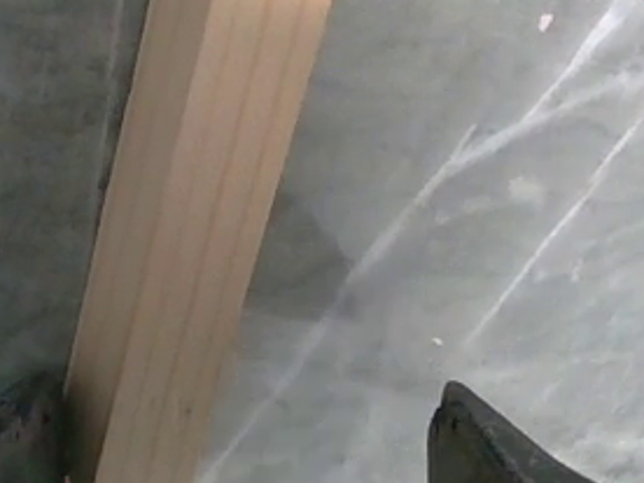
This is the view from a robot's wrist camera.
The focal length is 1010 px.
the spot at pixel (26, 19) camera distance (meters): 0.12
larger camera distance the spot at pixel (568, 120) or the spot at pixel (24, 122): spot at pixel (568, 120)
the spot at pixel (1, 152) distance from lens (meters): 0.13
